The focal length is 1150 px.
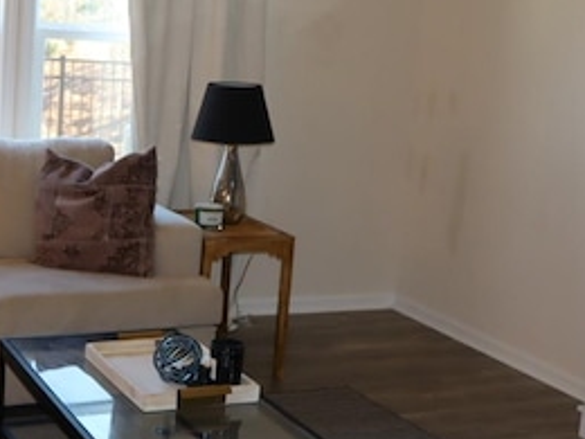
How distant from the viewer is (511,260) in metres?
5.23

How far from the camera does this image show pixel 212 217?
470 cm

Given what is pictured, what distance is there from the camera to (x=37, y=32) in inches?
195

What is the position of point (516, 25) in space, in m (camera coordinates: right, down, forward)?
(0.98, -0.85, 5.18)

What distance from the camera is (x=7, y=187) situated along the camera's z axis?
4.42m

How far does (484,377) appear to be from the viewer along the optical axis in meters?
4.99

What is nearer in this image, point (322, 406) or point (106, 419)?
point (106, 419)

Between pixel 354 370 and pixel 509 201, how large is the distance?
3.49ft

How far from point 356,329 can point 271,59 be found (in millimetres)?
1341

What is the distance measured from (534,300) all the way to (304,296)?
119cm

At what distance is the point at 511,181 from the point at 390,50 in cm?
97

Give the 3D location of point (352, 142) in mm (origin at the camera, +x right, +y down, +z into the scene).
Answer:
(291, -376, 5721)

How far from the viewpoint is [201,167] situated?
5255 millimetres

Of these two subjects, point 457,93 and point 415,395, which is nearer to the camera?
point 415,395

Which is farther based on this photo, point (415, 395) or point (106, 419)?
point (415, 395)

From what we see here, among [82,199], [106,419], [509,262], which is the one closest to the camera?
[106,419]

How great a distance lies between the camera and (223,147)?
5.09 m

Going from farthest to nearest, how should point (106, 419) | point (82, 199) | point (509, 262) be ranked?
1. point (509, 262)
2. point (82, 199)
3. point (106, 419)

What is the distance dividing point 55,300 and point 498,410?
180cm

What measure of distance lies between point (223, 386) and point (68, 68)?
2.38 metres

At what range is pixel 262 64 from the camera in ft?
17.4

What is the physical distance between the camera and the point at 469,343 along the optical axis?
5.46 m

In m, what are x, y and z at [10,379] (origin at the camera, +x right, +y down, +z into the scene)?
(-0.99, 0.56, 3.97)
